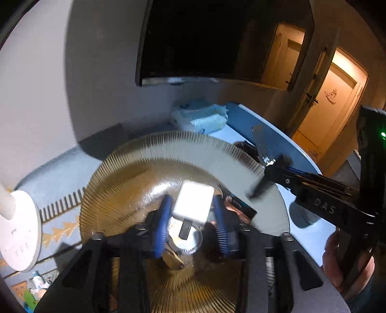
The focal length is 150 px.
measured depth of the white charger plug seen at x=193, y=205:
104 mm
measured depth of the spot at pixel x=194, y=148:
264 mm
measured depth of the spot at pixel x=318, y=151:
2367 mm
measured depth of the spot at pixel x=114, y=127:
273 mm
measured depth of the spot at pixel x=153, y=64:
141 mm
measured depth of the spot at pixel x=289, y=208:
277 mm
